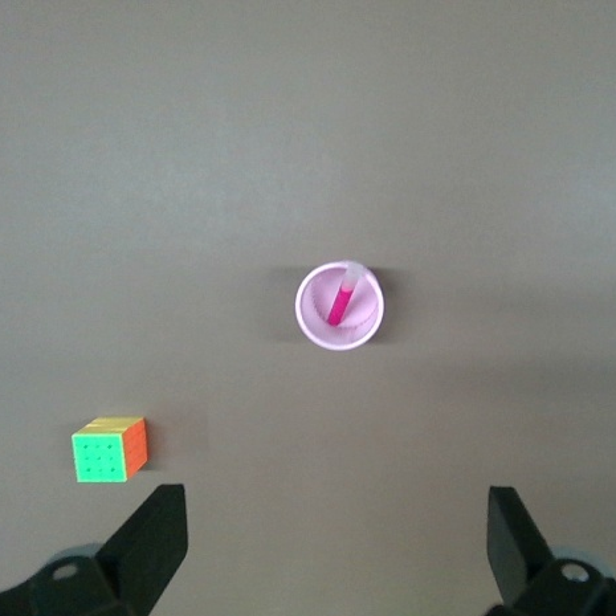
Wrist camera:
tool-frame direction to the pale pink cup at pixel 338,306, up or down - up
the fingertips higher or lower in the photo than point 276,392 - lower
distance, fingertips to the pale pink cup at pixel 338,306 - 417 millimetres
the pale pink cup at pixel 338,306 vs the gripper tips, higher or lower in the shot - higher
